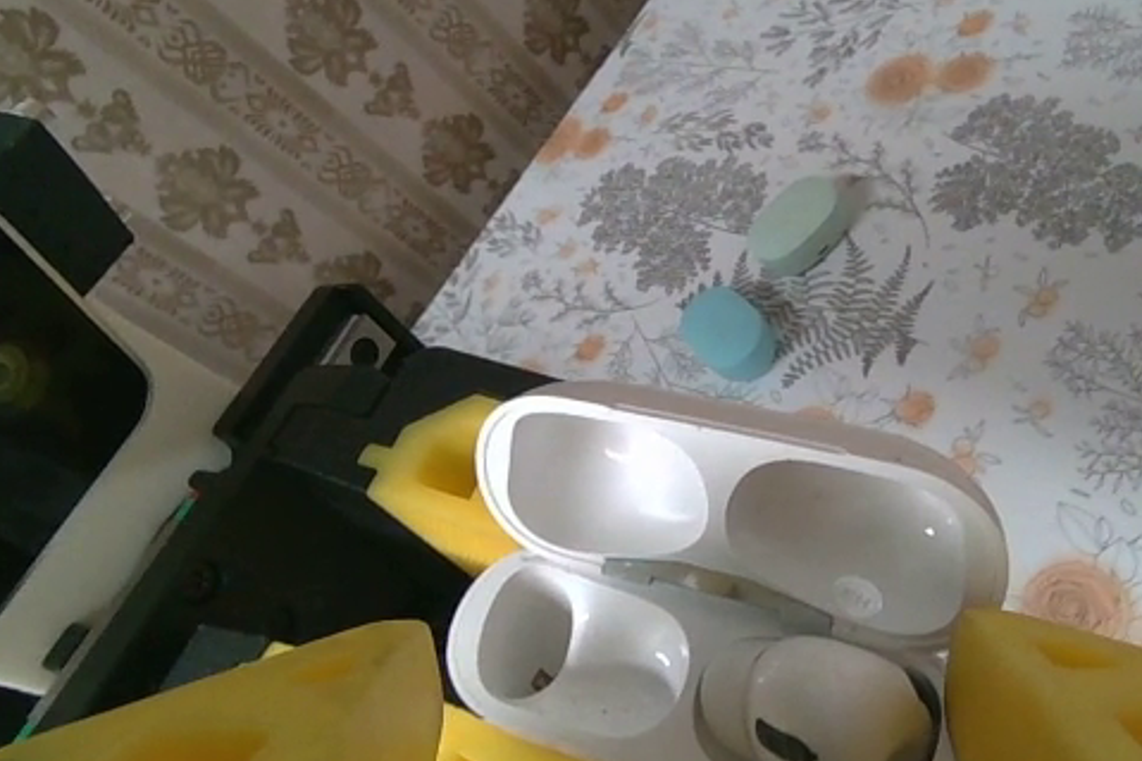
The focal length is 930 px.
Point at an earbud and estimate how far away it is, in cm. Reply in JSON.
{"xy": [826, 712], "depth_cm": 9.0}
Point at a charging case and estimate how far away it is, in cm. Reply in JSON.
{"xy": [687, 526], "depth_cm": 10.1}
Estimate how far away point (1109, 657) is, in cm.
7.9
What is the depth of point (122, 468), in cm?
13.8
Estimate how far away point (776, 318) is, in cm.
52.3
